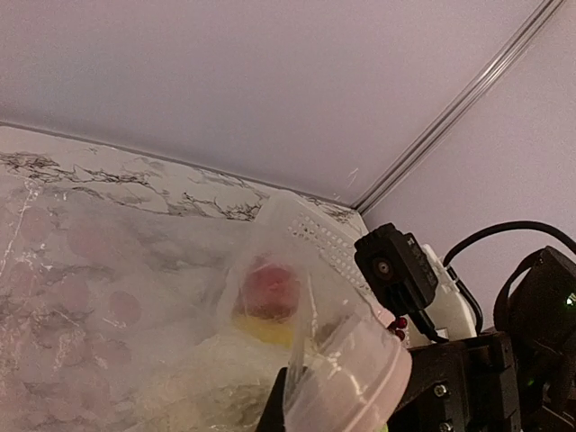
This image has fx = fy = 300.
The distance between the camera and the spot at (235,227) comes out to four hundred seventy-nine millimetres.
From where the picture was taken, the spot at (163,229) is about three hundred ninety millimetres away.
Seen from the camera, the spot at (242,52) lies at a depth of four hundred thirteen millimetres.
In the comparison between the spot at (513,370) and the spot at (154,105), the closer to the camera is the spot at (513,370).
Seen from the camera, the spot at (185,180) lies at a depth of four hundred seventy-nine millimetres.
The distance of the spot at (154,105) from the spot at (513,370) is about five hundred twenty-eight millimetres.
